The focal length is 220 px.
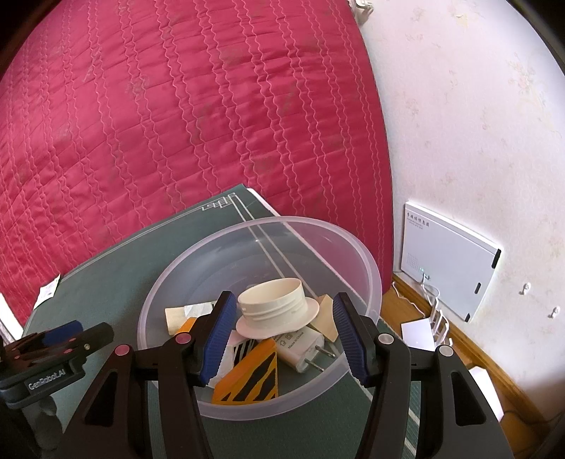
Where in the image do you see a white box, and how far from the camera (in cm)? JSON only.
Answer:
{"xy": [452, 261], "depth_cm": 56.1}

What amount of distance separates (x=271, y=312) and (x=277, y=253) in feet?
0.427

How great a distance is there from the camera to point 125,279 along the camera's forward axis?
0.301m

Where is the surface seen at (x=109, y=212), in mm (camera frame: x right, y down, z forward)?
(-445, -68, 426)

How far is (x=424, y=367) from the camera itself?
0.059m

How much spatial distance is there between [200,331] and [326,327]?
10.2 cm

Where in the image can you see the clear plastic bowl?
(367, 268)

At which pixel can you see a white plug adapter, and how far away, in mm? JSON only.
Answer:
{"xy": [300, 350], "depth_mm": 131}

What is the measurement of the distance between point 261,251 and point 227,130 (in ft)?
1.160

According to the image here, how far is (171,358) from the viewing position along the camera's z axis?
0.061m

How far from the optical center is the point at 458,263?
0.535 metres

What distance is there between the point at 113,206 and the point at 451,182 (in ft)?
3.074

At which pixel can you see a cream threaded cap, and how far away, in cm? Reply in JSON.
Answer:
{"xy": [277, 305], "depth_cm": 13.8}

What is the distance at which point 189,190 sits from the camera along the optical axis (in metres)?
0.491

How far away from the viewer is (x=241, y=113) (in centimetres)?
45.6

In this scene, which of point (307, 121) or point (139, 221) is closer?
point (139, 221)

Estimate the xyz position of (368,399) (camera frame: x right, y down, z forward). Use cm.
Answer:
(5.7, 10.8, 10.9)

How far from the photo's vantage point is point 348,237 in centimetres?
20.6

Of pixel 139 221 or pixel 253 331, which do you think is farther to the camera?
pixel 139 221

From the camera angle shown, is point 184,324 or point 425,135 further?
point 425,135

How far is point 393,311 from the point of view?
871 mm
